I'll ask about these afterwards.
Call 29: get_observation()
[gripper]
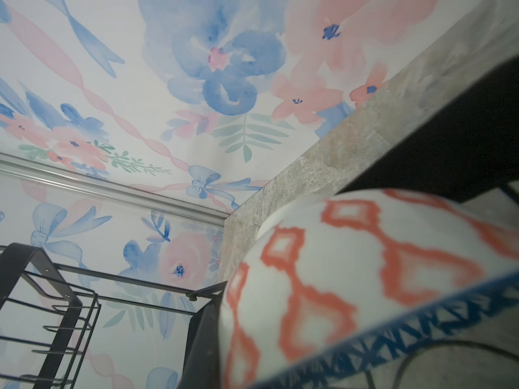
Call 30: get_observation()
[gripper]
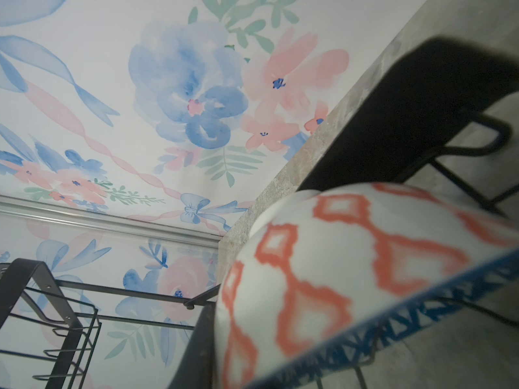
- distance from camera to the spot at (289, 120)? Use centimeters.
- 27.6 centimeters
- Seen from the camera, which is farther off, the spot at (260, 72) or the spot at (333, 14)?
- the spot at (260, 72)
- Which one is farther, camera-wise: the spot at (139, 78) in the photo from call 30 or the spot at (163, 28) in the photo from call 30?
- the spot at (139, 78) in the photo from call 30
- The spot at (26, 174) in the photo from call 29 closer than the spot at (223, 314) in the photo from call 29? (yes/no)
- no
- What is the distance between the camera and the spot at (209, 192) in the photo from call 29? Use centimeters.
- 47.1 centimeters
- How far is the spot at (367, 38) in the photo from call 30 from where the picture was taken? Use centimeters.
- 20.6 centimeters
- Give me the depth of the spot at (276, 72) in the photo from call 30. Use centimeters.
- 22.6 centimeters
